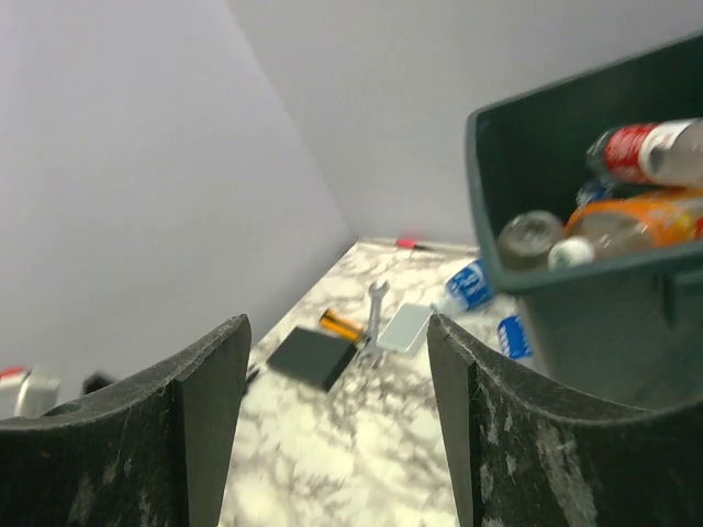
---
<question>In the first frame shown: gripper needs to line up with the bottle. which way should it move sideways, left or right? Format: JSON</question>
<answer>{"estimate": "right"}</answer>
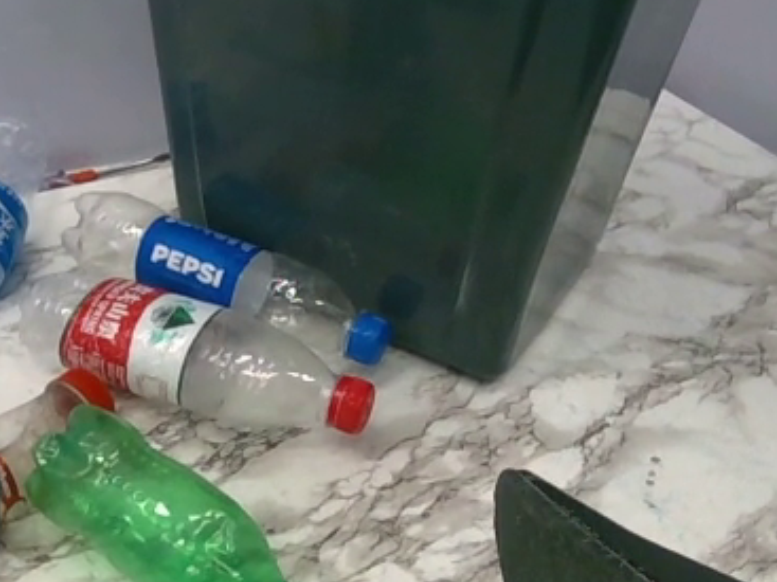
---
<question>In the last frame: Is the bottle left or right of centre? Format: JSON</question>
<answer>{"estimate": "left"}</answer>
